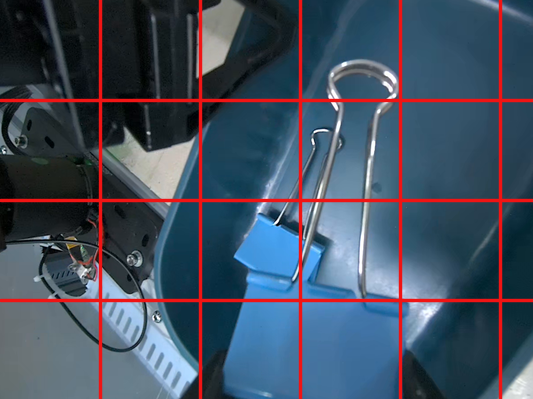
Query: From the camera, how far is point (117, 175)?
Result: The estimated depth of point (117, 175) from the camera is 294 millimetres.
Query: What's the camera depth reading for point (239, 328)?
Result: Point (239, 328) lies at roughly 88 millimetres from the camera.
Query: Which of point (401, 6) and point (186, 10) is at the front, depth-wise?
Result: Looking at point (401, 6) and point (186, 10), what sits nearer the lens is point (186, 10).
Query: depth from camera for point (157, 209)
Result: The camera sees point (157, 209) at a depth of 273 millimetres.
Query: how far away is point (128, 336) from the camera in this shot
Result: Looking through the camera, point (128, 336) is about 300 millimetres away.
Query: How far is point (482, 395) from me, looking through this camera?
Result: The distance between the lens and point (482, 395) is 103 millimetres.
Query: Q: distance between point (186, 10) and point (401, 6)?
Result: The segment joining point (186, 10) and point (401, 6) has a length of 132 millimetres.
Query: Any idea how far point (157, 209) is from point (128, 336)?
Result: The vector from point (157, 209) to point (128, 336) has a length of 118 millimetres.
